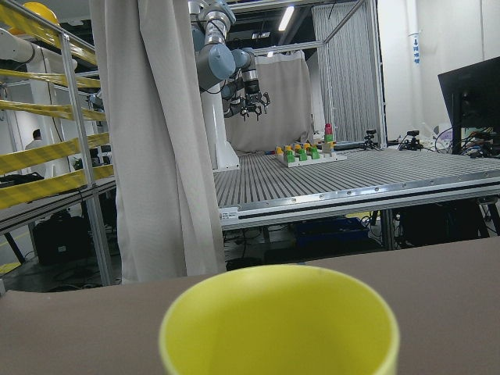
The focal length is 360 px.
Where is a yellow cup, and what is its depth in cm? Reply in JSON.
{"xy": [266, 319], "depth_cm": 14.8}
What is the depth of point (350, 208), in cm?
94.9
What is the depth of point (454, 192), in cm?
94.8
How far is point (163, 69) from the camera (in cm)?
75.6
